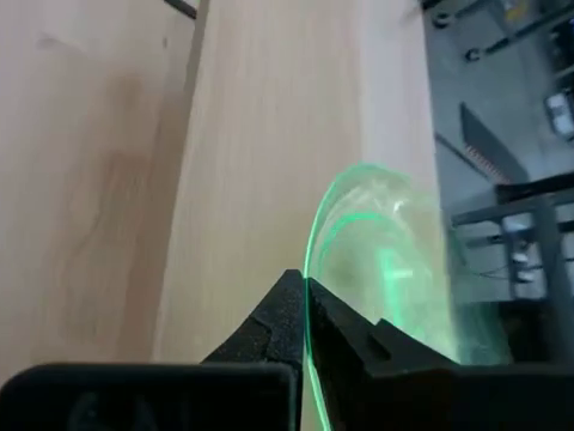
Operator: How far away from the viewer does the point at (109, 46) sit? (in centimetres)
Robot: 28.1
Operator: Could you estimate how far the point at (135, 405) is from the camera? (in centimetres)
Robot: 3.5
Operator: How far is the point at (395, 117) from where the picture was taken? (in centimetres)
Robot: 24.7
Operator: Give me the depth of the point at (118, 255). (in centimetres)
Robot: 25.3
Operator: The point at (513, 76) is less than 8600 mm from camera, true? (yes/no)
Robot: yes
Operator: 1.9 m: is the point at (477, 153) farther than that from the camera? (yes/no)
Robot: yes
